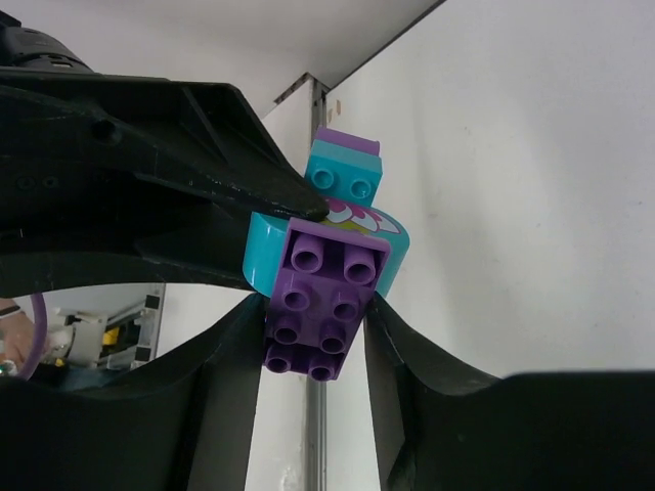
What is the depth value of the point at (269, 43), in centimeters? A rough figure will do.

The camera is 64 cm from the point at (269, 43).

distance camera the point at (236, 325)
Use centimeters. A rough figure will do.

It's roughly 11 cm from the lens.

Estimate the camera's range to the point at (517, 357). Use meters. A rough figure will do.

Close to 0.31 m.

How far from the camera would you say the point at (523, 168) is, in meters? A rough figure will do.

Approximately 0.36 m.

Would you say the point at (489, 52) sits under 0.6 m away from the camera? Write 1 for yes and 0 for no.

1

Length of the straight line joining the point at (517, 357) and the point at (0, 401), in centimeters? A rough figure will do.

approx 34 cm

